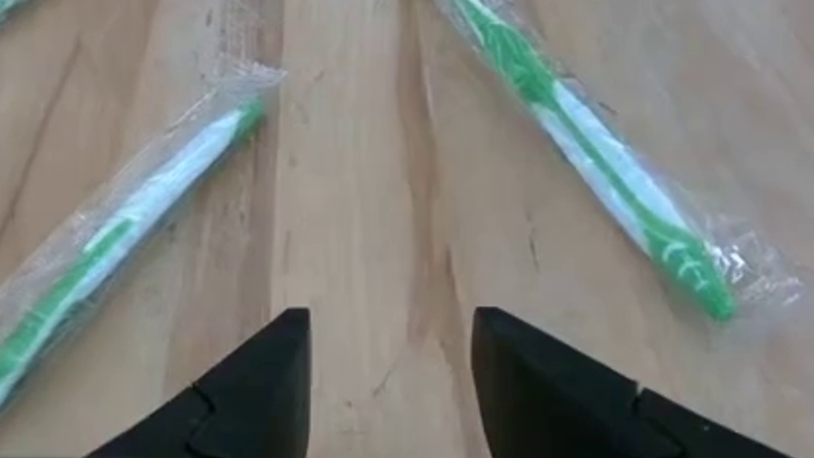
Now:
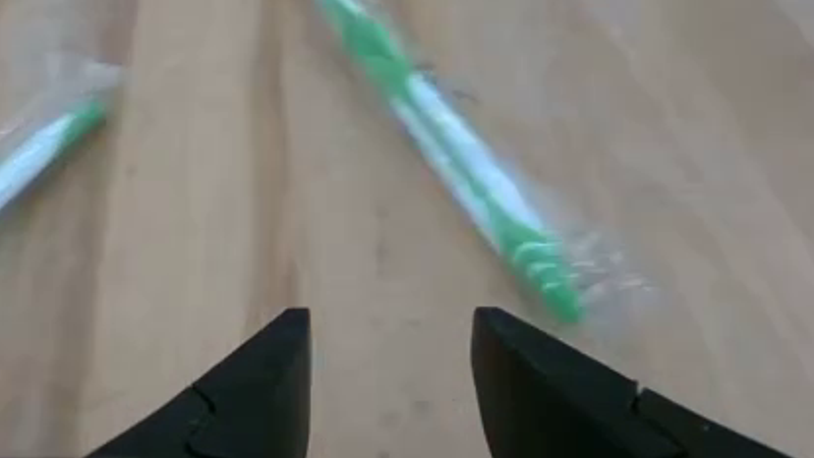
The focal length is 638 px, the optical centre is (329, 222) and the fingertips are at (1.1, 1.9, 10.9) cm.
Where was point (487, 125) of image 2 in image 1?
[625, 131]
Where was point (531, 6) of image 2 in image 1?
[657, 19]
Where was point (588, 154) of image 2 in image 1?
[727, 162]
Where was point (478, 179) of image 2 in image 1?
[623, 183]
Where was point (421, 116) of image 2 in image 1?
[564, 122]
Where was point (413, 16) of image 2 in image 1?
[546, 26]
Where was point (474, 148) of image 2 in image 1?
[618, 153]
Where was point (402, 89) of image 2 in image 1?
[543, 96]
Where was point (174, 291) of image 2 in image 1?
[341, 275]
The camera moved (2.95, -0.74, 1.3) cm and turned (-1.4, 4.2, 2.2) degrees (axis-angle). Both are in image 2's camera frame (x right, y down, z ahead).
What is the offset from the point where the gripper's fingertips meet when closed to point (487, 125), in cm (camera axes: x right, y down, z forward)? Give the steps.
In image 1: (625, 131)
Lens distortion: small
Corrected for the turn = (625, 131) rotated by (1.4, -4.2, -2.2) degrees = (567, 108)
Shift in x = 567 - 487 = 80 px
Pixels from centre = 567 - 329 = 238 px
Depth = (focal length · move right - pixels from centre · move ahead) / shift = (638 · 2.95 - 238 · 1.3) / 80 = (1882.1 - 309.4) / 80 = 1572.7 / 80 = 19.7 cm
Right of the camera = (x - centre x) · depth / focal length = (487 - 329) · 19.7 / 638 = 4.9 cm
Down from the camera = (y - centre y) · depth / focal length = (125 - 222) · 19.7 / 638 = -3.0 cm
Offset = (right, down, depth) - fingertips = (4.9, -3.0, 19.7) - (1.1, 1.9, 10.9) = (3.8, -4.9, 8.8) cm
Would closing now pinch that exact spot? no
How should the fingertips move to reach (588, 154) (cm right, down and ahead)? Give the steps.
In image 1: (727, 162)
Lens distortion: small
Corrected for the turn = (727, 162) rotated by (1.4, -4.2, -2.2) degrees = (663, 135)
Shift in x = 663 - 588 = 75 px
Pixels from centre = 663 - 329 = 334 px
Depth = (focal length · move right - pixels from centre · move ahead) / shift = (638 · 2.95 - 334 · 1.3) / 75 = (1882.1 - 434.2) / 75 = 1447.9 / 75 = 19.3 cm
Right of the camera = (x - centre x) · depth / focal length = (588 - 329) · 19.3 / 638 = 7.8 cm
Down from the camera = (y - centre y) · depth / focal length = (154 - 222) · 19.3 / 638 = -2.1 cm
Offset = (right, down, depth) - fingertips = (7.8, -2.1, 19.3) - (1.1, 1.9, 10.9) = (6.7, -4.0, 8.4) cm
Would closing now pinch that exact spot? no
